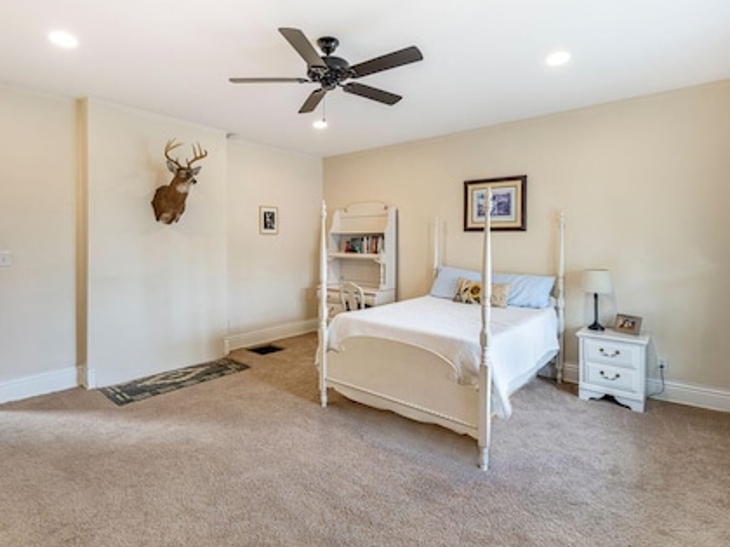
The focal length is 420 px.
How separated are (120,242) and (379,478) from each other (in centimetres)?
306

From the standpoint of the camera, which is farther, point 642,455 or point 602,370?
point 602,370

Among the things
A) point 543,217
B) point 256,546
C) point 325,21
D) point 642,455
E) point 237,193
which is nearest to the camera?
point 256,546

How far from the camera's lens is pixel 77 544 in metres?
1.85

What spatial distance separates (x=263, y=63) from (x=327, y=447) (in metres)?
2.62

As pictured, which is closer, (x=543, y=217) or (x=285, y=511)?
(x=285, y=511)

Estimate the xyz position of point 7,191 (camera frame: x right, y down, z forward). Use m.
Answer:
(-2.90, -0.67, 3.18)

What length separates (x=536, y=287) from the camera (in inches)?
159

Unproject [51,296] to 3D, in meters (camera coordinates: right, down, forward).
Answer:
(-2.75, 0.19, 3.50)

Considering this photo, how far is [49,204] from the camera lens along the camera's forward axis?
134 inches

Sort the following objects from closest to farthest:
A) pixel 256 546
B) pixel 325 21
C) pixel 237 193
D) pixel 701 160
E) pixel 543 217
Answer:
pixel 256 546 → pixel 325 21 → pixel 701 160 → pixel 543 217 → pixel 237 193

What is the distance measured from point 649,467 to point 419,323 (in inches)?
62.1

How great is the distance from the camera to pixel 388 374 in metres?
2.99

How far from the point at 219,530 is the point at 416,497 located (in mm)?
995

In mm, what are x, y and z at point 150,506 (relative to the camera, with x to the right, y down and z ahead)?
(-1103, 1178, 2129)

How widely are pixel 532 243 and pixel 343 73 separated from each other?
2.77m

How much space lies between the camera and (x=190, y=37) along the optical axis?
95.0 inches

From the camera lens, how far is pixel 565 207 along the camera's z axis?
4095 millimetres

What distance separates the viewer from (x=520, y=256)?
4404 mm

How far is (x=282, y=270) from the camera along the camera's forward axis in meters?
5.65

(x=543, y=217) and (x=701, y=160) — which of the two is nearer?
(x=701, y=160)

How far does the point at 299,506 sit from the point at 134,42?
113 inches

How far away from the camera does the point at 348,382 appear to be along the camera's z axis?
128 inches
